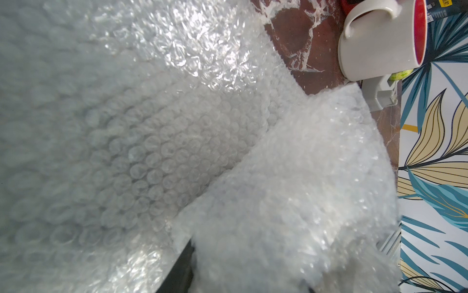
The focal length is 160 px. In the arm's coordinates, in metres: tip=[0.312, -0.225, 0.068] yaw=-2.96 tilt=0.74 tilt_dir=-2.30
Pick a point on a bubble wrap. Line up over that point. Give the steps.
Bubble wrap: pixel (262, 247)
Spot straight below the gripper: (199, 209)
Offset right in the image ≈ -0.002 m
Offset up in the image ≈ 0.008 m (measured parallel to the ground, though from here the point appears below the landing spot)
Image right, in the arm's axes = (cos(yaw), sin(yaw)) = (cos(-2.96), sin(-2.96)) = (-0.984, -0.181)
Image up, in the arm's axes = (-sin(yaw), cos(yaw)) = (0.181, -0.984)
Move = offset right × image right + offset up × image up = -0.002 × (-0.984, -0.181) + 0.008 × (0.181, -0.984) = (0.003, -0.008) m
Goal = tip + move = (0.312, -0.225) + (0.003, -0.008) = (0.315, -0.233) m
Distance to move = √(0.003² + (-0.008)²) = 0.009 m
Lined up to begin with (within 0.02 m)? 0.009 < 0.02, so yes
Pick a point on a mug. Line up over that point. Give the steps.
Mug: pixel (382, 40)
Spot straight below the gripper: (199, 209)
Offset right in the image ≈ 0.223 m
Offset up in the image ≈ 0.169 m
Image right, in the arm's axes = (cos(yaw), sin(yaw)) = (cos(-2.96), sin(-2.96)) = (-0.984, -0.181)
Image up, in the arm's axes = (-sin(yaw), cos(yaw)) = (0.181, -0.984)
Move = offset right × image right + offset up × image up = 0.223 × (-0.984, -0.181) + 0.169 × (0.181, -0.984) = (-0.189, -0.207) m
Goal = tip + move = (0.312, -0.225) + (-0.189, -0.207) = (0.123, -0.432) m
Distance to move = √((-0.189)² + (-0.207)²) = 0.280 m
Lined up to begin with (within 0.02 m)? 0.280 ≥ 0.02, so no
